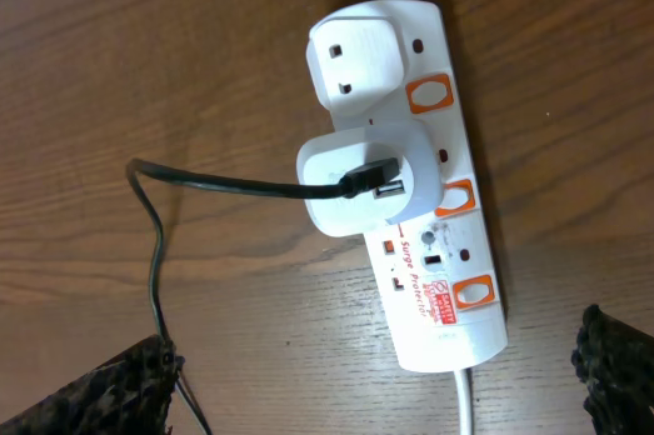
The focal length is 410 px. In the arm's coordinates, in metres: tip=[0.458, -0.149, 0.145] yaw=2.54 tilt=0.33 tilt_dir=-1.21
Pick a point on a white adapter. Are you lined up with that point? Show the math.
White adapter: at (378, 51)
Going straight down, the gripper lands at: (426, 219)
Error right in the image ~ -0.026 m
Error up in the image ~ 0.083 m
Image right, in the arm's axes = (cos(yaw), sin(yaw)) = (cos(2.54), sin(2.54)) = (-0.824, 0.566)
Image up, in the arm's axes = (-sin(yaw), cos(yaw)) = (-0.566, -0.824)
Move = error right * image right + error up * image up = -0.026 * (-0.824, 0.566) + 0.083 * (-0.566, -0.824) = (-0.026, -0.083) m
New position = tip + move = (0.458, -0.149) + (-0.026, -0.083) = (0.432, -0.232) m
Length of the move = sqrt((-0.026)**2 + (-0.083)**2) = 0.087 m
Lined up (within 0.02 m)? 0.087 >= 0.02, so no
